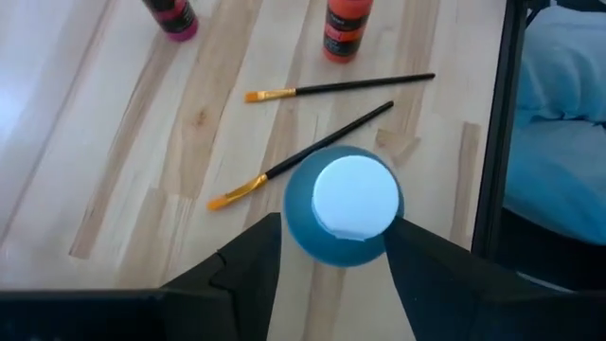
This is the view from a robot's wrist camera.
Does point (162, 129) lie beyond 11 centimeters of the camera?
yes
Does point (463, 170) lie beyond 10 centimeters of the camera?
yes
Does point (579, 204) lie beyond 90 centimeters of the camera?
no
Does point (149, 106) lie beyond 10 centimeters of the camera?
yes
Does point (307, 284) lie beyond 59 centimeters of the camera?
no
